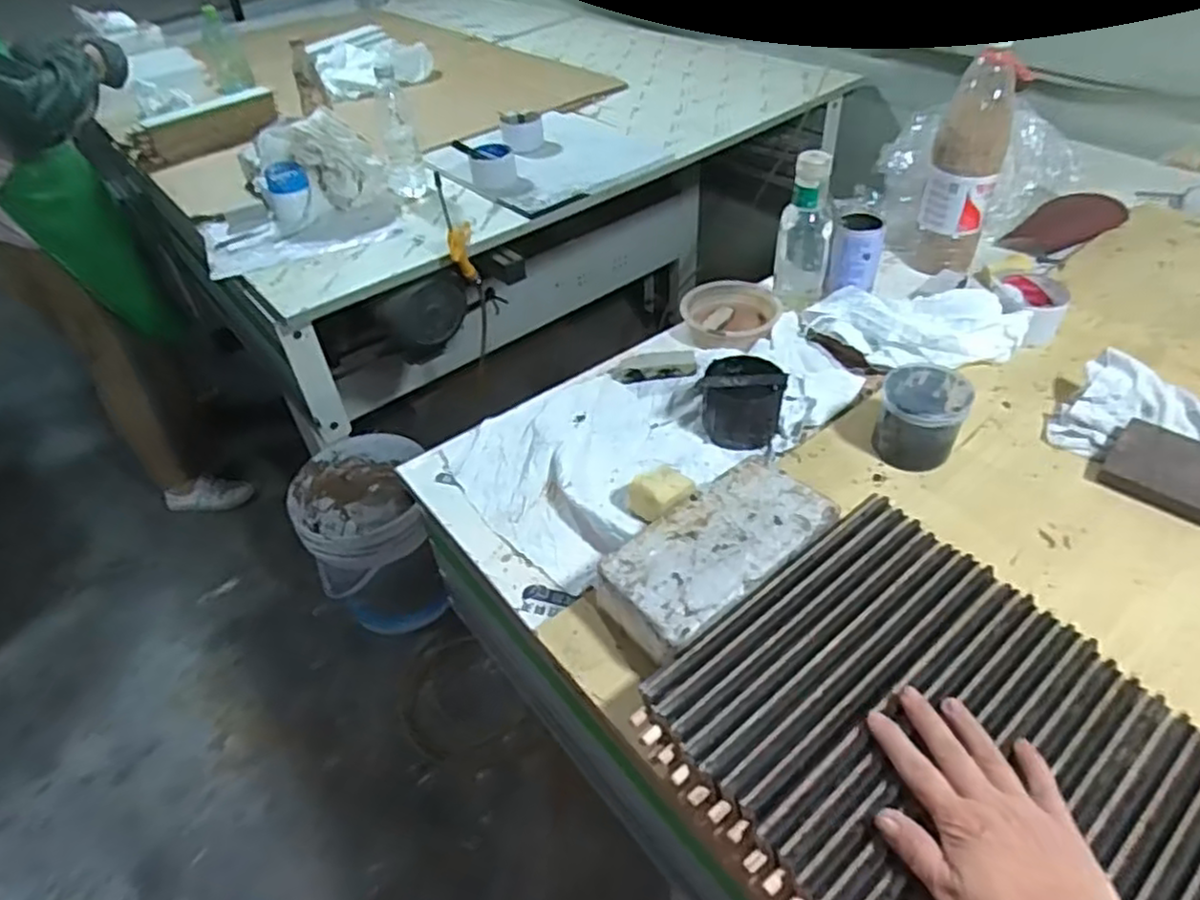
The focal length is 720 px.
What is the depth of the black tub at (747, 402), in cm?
80.0
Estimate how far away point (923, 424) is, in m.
0.707
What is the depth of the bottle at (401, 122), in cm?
126.9
